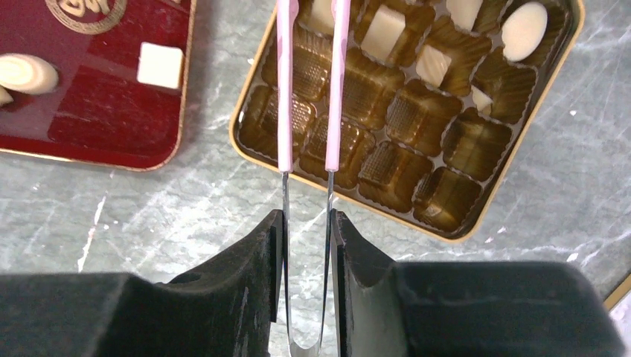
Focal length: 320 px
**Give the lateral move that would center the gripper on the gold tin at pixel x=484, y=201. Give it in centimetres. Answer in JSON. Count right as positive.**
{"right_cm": 12}

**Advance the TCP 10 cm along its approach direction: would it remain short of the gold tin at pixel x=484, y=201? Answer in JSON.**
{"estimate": false}

